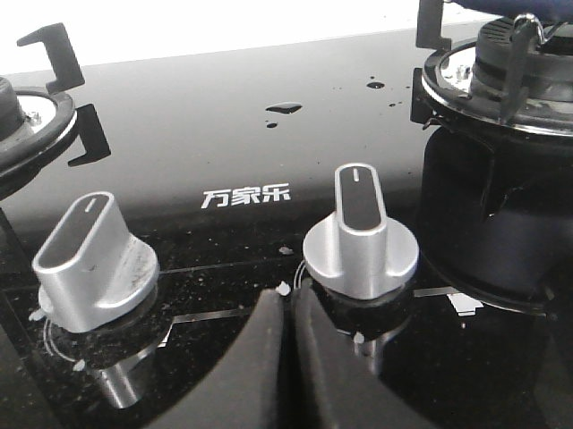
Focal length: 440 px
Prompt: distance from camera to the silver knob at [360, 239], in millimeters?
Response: The depth of the silver knob at [360, 239] is 137 mm.

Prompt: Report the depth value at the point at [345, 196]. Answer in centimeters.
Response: Measured from the camera, the point at [345, 196] is 15.4 cm away.

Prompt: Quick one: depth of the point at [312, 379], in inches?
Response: The distance between the lens and the point at [312, 379] is 2.9 in.

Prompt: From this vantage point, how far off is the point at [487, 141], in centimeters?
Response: Relative to the camera, the point at [487, 141] sits at a depth of 25.0 cm.

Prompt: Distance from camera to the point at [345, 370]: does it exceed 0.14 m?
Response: no

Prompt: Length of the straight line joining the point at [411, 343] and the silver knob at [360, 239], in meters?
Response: The real-world distance between the point at [411, 343] and the silver knob at [360, 239] is approximately 0.043 m.

